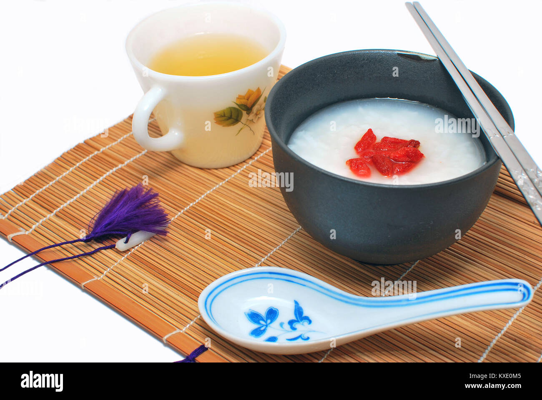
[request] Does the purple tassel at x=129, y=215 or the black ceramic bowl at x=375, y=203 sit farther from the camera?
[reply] The purple tassel.
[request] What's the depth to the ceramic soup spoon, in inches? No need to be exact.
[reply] Around 15 in.
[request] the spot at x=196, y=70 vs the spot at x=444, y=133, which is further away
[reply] The spot at x=196, y=70.
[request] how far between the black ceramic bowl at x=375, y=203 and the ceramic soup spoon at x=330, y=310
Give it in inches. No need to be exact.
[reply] Around 2 in.
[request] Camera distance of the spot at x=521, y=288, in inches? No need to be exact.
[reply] Around 13 in.
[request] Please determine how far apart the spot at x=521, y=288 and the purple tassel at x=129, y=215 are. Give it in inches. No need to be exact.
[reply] Around 7 in.
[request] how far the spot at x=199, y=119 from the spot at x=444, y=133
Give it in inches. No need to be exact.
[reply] Around 5 in.
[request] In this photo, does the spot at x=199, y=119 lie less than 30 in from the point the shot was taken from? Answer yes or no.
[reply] Yes.
